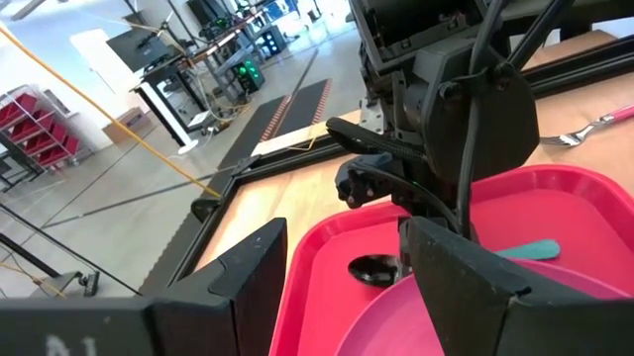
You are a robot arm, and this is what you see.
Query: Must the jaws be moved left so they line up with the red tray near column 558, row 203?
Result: no
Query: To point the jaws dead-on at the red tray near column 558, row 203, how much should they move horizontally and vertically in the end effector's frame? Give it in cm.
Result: right by 24.0cm; down by 8.0cm
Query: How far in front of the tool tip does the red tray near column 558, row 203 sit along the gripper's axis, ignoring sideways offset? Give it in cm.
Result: approx. 21.0cm
